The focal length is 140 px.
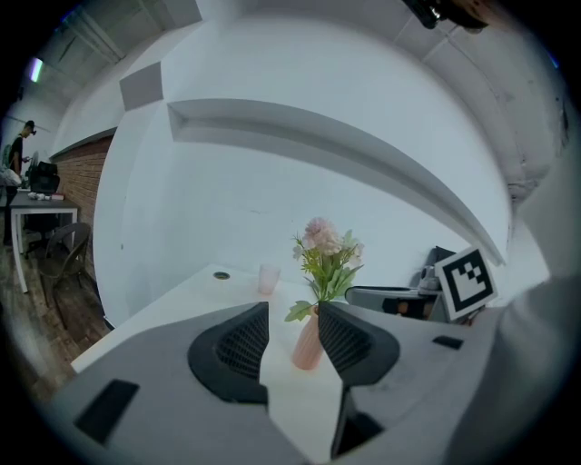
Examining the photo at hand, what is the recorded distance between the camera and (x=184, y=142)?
543mm

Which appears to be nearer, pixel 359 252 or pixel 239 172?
pixel 359 252

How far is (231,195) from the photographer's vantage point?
23.18 inches

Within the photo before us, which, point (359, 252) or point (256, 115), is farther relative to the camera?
point (256, 115)

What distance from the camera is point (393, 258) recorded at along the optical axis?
682 mm

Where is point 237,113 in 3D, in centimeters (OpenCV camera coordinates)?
(-26.0, -56.3, 50.6)

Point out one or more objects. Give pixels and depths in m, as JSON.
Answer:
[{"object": "vase", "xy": [308, 343], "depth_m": 0.207}]

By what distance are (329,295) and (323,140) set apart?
0.69 m

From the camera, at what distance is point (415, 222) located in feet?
2.23

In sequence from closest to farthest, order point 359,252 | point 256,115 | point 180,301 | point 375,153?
point 359,252, point 180,301, point 256,115, point 375,153

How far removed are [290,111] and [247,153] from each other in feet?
0.90

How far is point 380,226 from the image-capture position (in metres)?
0.66

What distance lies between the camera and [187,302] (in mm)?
297

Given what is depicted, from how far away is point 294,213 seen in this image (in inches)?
24.33

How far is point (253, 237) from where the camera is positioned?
2.004ft

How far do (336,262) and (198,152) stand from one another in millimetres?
791

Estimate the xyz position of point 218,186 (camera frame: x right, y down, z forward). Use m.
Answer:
(-0.346, -0.214, 0.580)

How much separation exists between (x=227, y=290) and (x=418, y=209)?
3.606 feet
